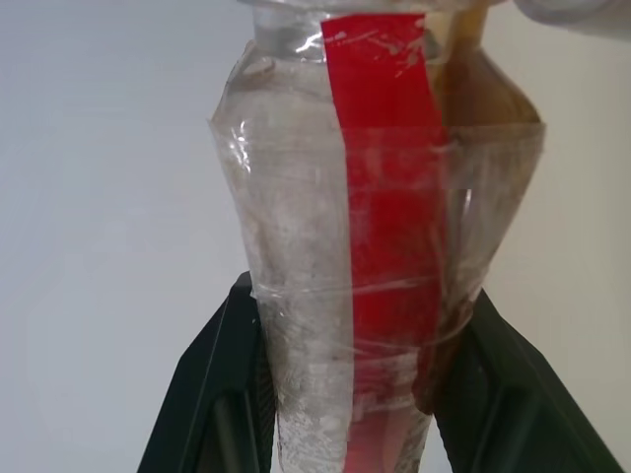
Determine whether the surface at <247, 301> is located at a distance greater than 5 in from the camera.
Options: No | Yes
No
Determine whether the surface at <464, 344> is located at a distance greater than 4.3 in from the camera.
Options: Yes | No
No
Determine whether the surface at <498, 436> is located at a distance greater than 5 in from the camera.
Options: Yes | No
No
